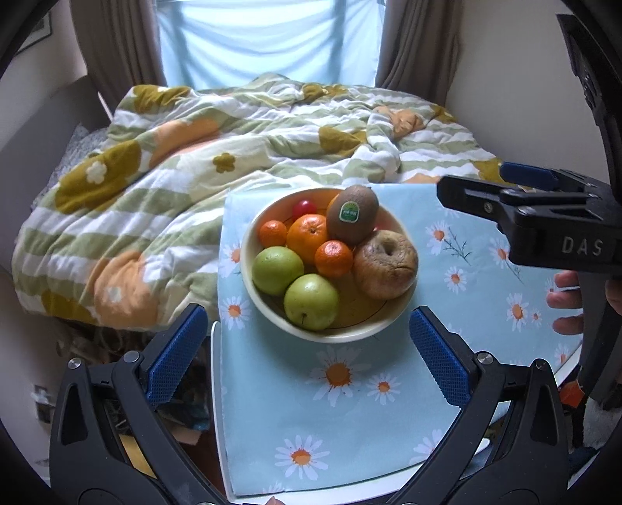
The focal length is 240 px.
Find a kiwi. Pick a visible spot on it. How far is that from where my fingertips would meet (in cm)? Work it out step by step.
Where the fingertips would meet: pixel (309, 299), depth ≈ 13.1 cm
Kiwi: pixel (350, 216), depth ≈ 23.0 cm
Ahead = object depth − fingertip depth = 23.0 − 13.1 = 9.9 cm
Right of the fingertips ≈ 4.0 cm
Down from the fingertips ≈ -5.5 cm
Distance = √(ahead² + right² + down²) = √(9.9² + 4.0² + (-5.5)²) = 12.0 cm
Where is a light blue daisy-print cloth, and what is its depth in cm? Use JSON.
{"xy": [311, 416], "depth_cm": 18.9}
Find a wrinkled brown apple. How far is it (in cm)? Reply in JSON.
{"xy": [385, 267], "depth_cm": 21.1}
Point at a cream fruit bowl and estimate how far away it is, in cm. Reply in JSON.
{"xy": [364, 316], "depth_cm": 24.5}
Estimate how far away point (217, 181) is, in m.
0.625
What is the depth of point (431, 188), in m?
0.385
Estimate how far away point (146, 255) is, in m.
0.499
